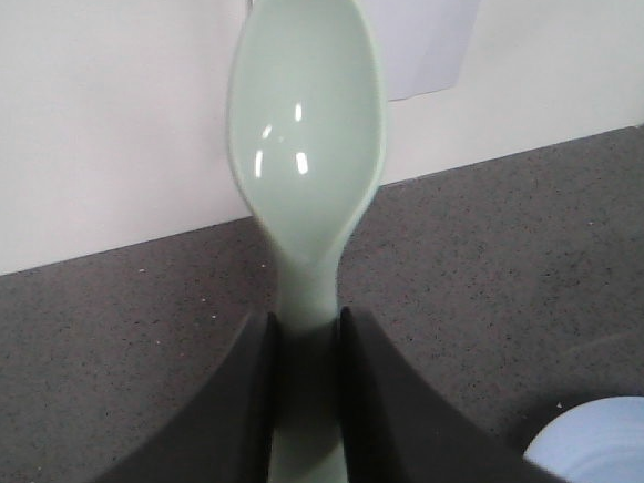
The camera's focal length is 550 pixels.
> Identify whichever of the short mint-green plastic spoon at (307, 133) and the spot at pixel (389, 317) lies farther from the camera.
the spot at pixel (389, 317)
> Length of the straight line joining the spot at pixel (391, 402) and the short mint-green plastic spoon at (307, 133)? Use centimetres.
~6.9 centimeters
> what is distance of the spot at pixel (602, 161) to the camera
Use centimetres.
~61.3 centimeters
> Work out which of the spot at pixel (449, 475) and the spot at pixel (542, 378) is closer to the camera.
the spot at pixel (449, 475)
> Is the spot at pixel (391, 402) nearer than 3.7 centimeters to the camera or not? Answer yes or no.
no
